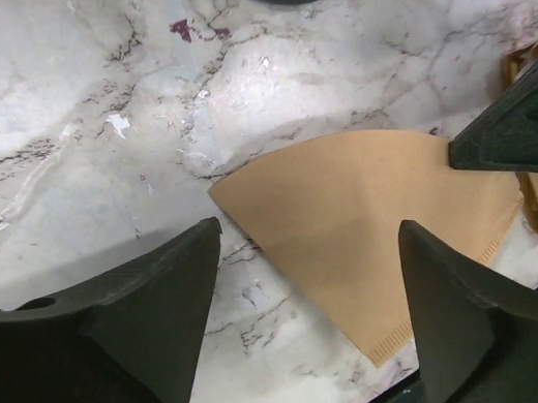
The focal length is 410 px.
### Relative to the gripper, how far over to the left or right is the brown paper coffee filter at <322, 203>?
0.4 centimetres to the right

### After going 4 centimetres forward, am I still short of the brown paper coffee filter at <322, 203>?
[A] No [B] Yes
[A] No

